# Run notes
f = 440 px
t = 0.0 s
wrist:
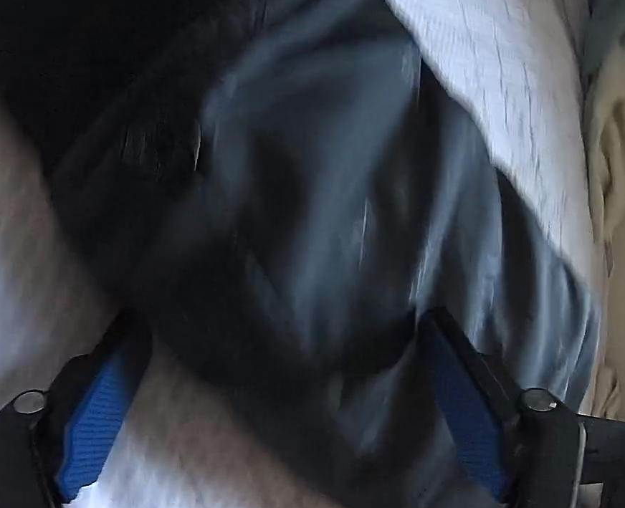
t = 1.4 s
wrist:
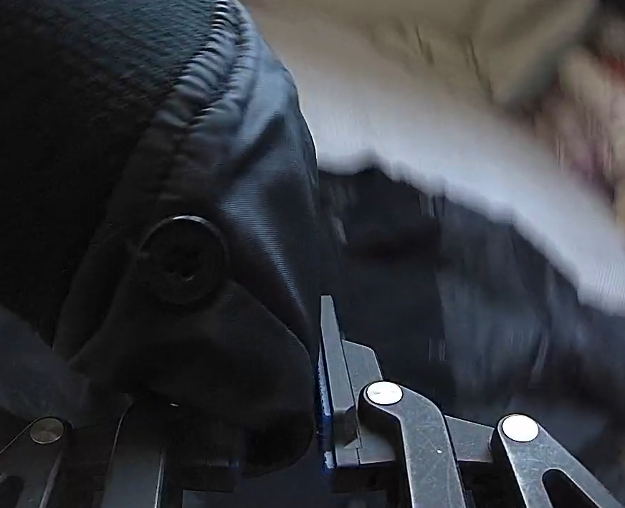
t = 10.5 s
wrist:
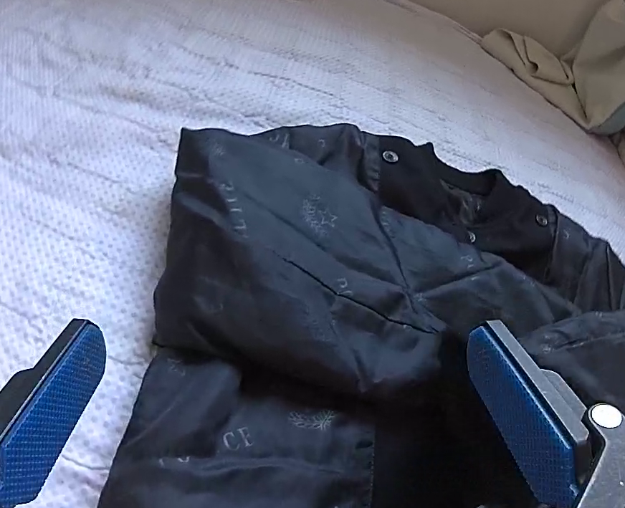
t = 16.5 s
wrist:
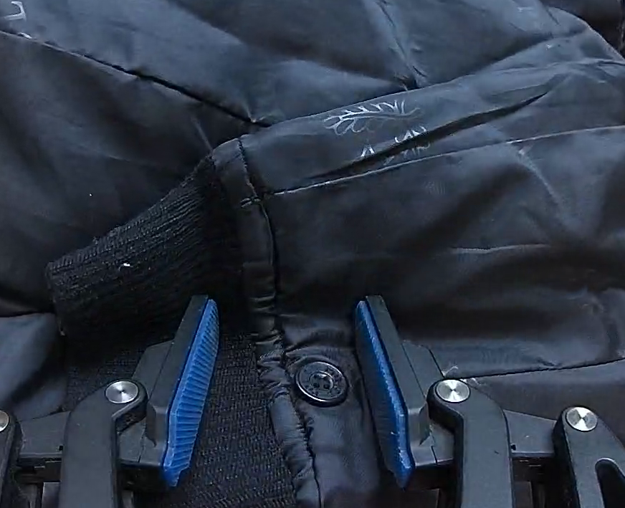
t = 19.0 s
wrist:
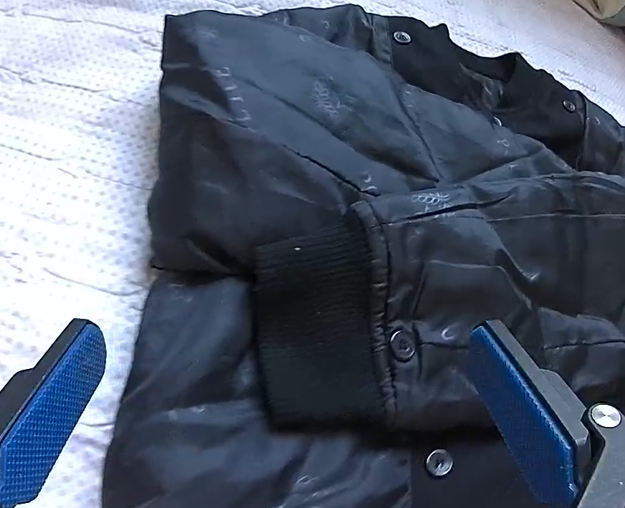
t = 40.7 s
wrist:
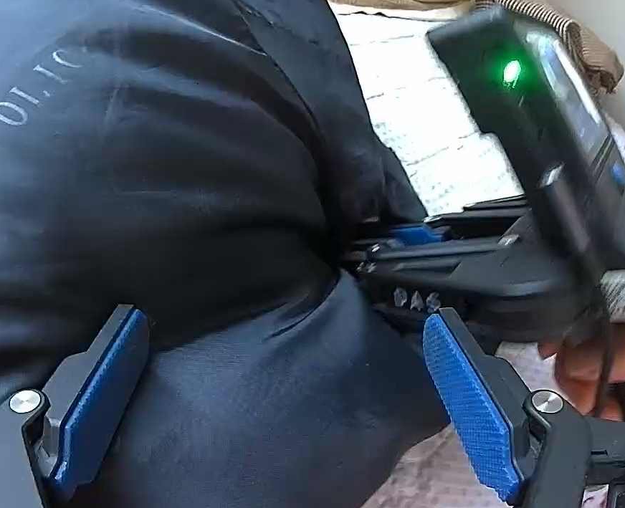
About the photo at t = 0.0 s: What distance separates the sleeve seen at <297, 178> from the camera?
Estimated at 9.1 cm.
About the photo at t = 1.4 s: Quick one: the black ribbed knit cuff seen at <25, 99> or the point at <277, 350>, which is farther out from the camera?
Looks like the point at <277, 350>.
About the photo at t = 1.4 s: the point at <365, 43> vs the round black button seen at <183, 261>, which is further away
The point at <365, 43> is more distant.
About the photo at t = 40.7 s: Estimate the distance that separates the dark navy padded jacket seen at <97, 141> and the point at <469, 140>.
About 34.1 cm.
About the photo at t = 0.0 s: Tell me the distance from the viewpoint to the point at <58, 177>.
I'd estimate 8.2 cm.
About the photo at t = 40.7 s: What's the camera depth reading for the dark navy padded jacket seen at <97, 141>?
About 10.2 cm.
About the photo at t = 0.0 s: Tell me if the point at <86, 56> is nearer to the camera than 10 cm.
yes
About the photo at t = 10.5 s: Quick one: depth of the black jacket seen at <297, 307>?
26.3 cm from the camera.
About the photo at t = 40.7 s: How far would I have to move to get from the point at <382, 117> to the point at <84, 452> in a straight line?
It's about 33.1 cm.
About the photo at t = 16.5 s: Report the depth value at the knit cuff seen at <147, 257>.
That's 9.8 cm.
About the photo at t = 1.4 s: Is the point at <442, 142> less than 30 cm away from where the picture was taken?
no
